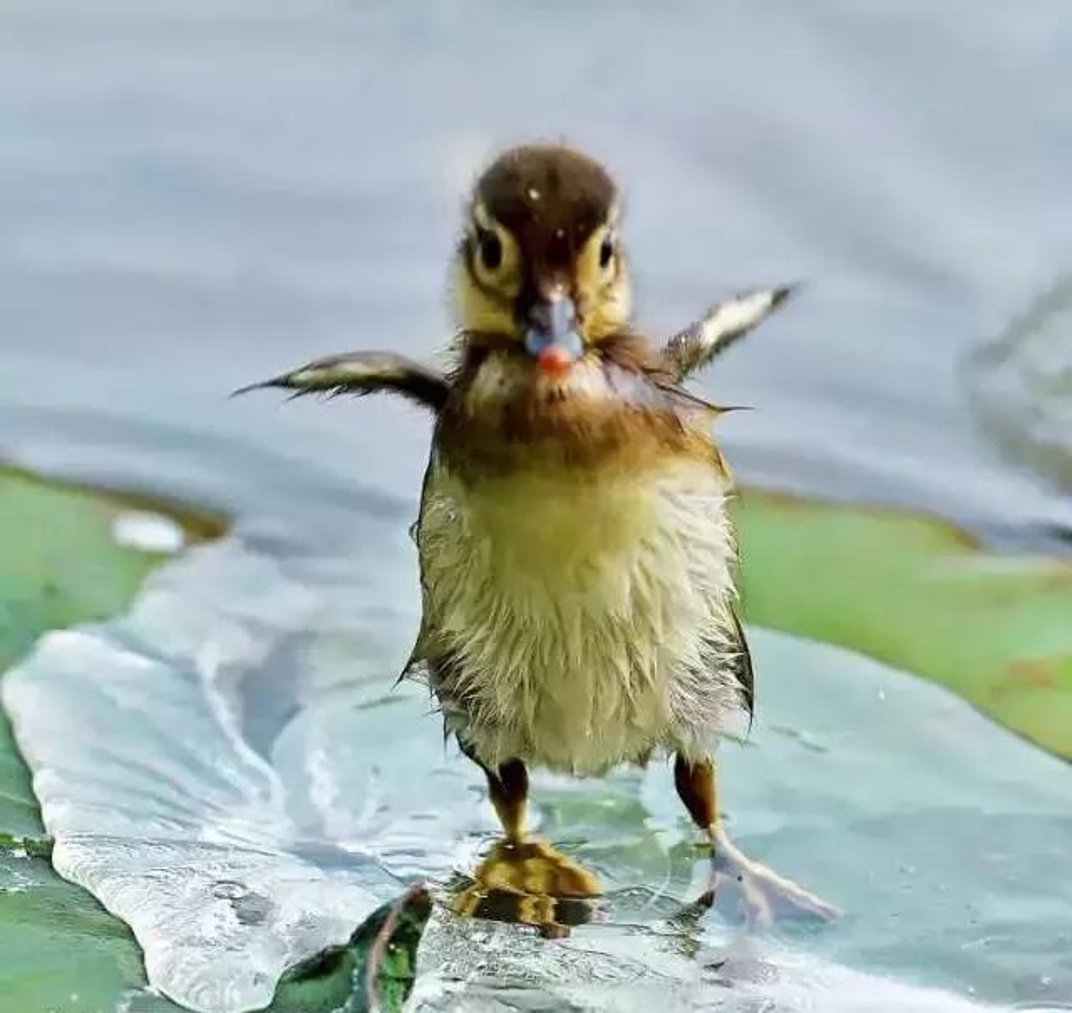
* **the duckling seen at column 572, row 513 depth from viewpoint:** 51.5 centimeters
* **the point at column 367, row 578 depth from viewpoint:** 76.0 centimeters
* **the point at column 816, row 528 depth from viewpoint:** 76.0 centimeters
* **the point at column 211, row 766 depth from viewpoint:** 63.8 centimeters
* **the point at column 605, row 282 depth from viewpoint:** 51.9 centimeters
